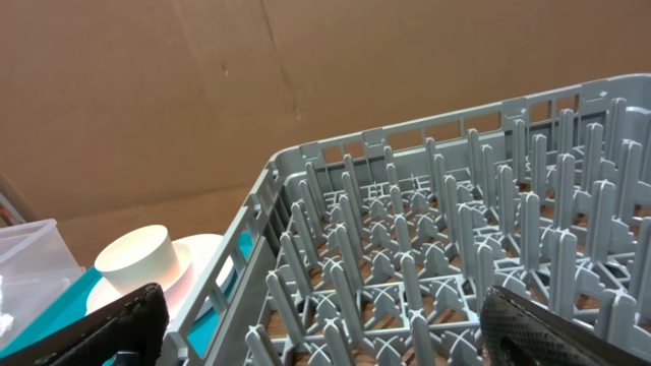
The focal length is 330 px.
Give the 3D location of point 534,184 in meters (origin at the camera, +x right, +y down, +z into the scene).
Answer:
(0.249, 0.003, 0.384)

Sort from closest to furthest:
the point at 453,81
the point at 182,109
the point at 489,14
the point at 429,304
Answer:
the point at 429,304 → the point at 489,14 → the point at 453,81 → the point at 182,109

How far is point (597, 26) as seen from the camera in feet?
1.55

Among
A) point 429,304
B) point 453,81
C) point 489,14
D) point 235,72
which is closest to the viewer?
point 429,304

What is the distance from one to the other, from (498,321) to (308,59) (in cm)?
52.9

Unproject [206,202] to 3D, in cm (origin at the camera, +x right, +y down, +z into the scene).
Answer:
(-23.3, 4.3, 66.4)

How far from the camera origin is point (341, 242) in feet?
0.99

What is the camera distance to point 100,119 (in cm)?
67.1

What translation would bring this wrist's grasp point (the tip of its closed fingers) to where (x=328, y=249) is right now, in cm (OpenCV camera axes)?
(0.7, 4.7, 30.2)

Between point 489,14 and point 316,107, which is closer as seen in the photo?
point 489,14

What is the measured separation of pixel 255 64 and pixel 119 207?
1.638ft

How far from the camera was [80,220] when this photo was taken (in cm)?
79.3

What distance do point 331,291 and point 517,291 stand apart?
0.535 feet

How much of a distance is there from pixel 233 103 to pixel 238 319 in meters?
0.42

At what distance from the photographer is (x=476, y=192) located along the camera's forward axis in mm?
425

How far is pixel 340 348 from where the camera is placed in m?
0.20

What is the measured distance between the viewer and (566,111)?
1.273ft

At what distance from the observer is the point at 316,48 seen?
0.54 m

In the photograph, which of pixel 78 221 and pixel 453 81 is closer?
pixel 453 81

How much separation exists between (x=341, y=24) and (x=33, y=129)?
700 millimetres

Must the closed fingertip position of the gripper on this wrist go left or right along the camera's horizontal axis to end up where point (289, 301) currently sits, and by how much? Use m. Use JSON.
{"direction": "left", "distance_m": 0.027}

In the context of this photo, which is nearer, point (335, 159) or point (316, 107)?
point (335, 159)

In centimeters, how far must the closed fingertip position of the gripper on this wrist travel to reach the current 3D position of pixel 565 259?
21.3

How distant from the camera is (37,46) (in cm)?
61.7

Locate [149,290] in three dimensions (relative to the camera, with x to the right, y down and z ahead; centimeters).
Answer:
(-4.6, 2.9, 8.7)

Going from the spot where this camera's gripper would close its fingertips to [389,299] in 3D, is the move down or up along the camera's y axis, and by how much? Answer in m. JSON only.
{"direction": "down", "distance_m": 0.070}

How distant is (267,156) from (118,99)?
12.27 inches
